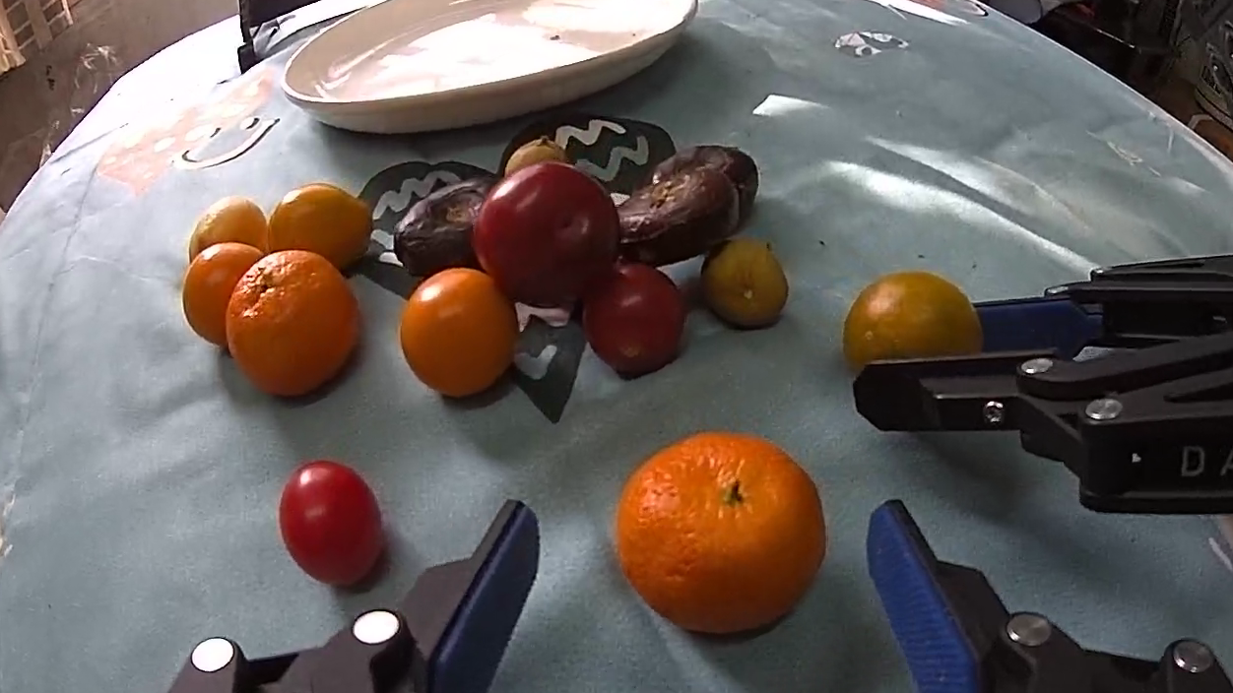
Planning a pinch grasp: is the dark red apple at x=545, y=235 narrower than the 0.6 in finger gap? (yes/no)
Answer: No.
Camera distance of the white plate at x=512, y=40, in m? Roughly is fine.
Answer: Around 0.34 m.
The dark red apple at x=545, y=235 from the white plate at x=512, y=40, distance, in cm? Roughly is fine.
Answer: Around 27 cm.
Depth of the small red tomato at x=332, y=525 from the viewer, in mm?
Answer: Around 116 mm.
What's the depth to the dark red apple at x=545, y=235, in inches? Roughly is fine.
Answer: Around 6 in.
